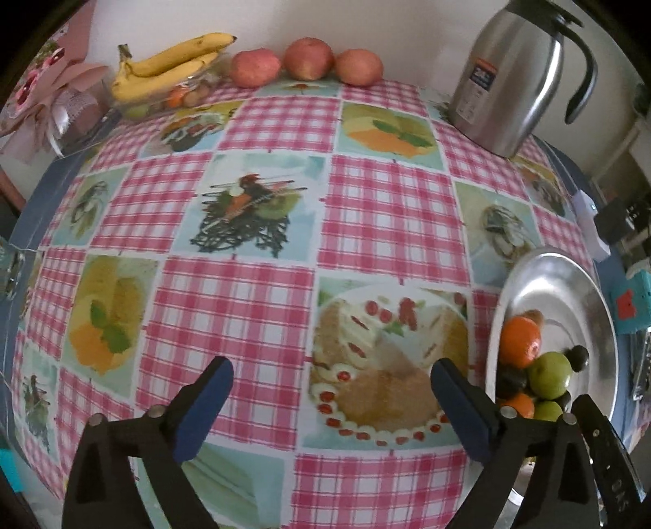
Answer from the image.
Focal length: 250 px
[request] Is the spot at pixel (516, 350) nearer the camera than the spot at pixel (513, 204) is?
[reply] yes
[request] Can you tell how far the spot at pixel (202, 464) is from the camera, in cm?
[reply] About 11.9 centimeters from the camera.
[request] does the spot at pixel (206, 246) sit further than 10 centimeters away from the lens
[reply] yes
